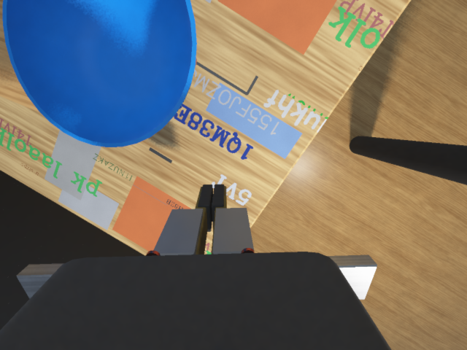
To aim the arm at the bowl @ (103, 63), jog it 4 inches left and 4 inches up.
The arm's lateral step to align the jaws with the spot at (158, 181) is 2 inches left.
For the arm to point straight at the spot at (103, 78), its up/down shift in the gripper's own frame is 3 inches up.
